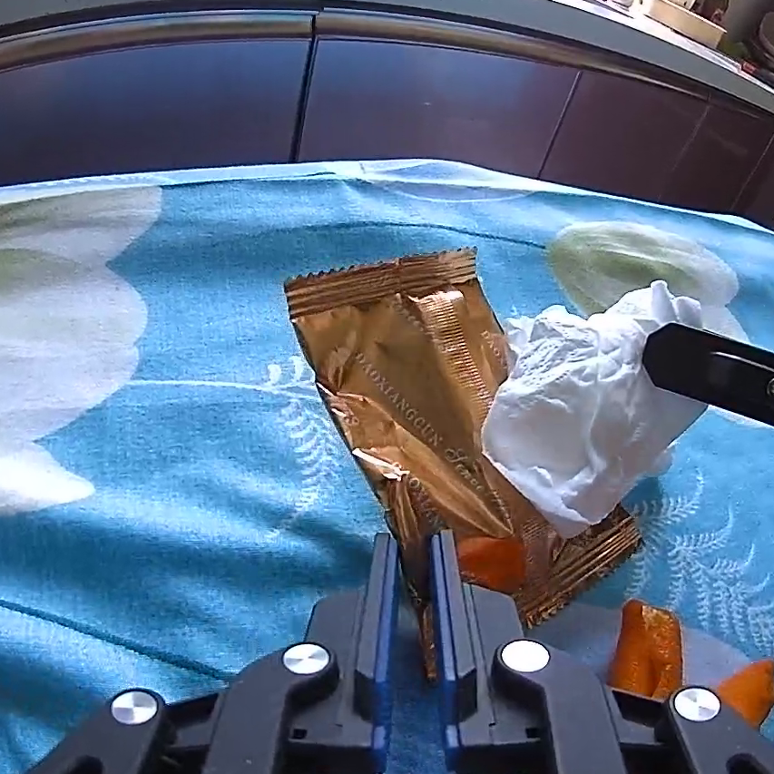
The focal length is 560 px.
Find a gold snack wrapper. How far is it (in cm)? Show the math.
Pixel: (400, 339)
Edges: (388, 261), (549, 615)
Apparent span = √((549 - 388)² + (615 - 261)²) = 389 px
True span ≈ 10.2 cm
Depth = focal length × true span / apparent span = 560 × 10.2 / 389 = 14.7 cm
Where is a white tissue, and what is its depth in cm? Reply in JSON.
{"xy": [576, 425], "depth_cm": 13.3}
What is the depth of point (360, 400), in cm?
13.1
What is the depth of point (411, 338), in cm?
13.7
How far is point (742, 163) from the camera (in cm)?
91.8
